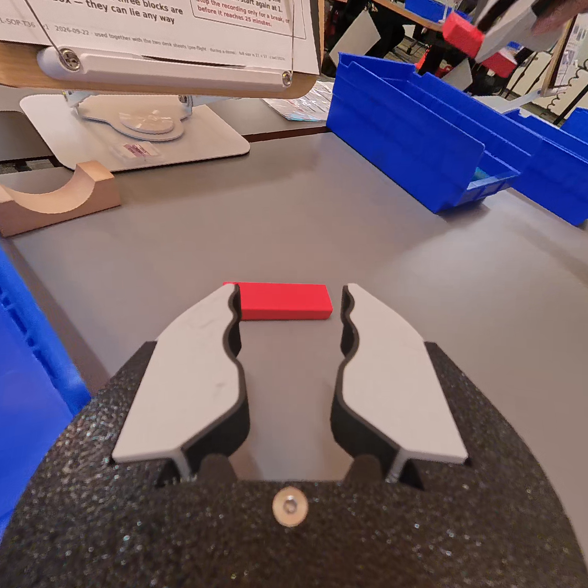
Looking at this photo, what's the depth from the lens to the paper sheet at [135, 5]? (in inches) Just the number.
8.9
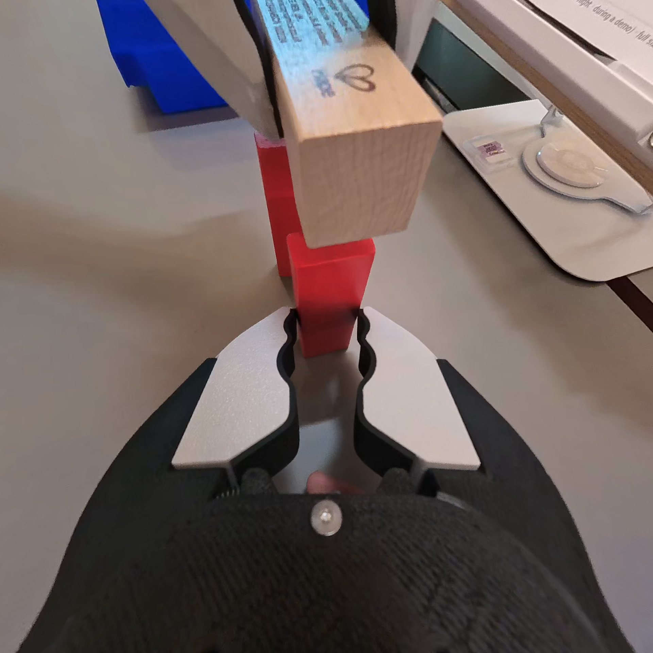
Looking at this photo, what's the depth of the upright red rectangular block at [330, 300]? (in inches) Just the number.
4.6
